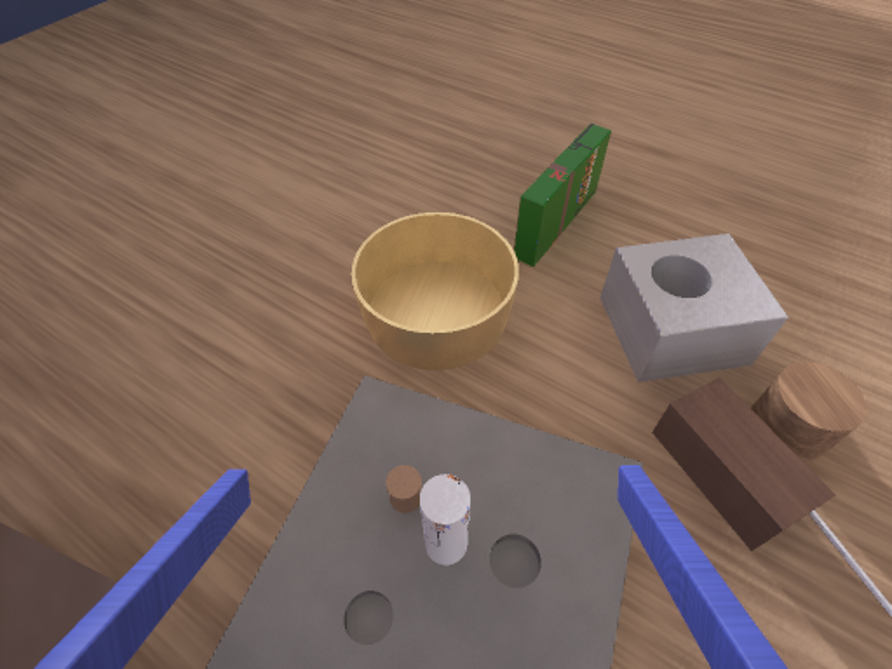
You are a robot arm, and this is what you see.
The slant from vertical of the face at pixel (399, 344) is 5°.
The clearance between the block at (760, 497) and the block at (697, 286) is 19 millimetres.
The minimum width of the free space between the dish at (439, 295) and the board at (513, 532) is 16 millimetres.
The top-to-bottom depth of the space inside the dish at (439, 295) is 34 millimetres.
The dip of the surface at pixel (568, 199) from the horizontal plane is 90°.
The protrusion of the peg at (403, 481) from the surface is 16 millimetres.
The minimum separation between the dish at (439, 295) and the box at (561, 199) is 20 millimetres.
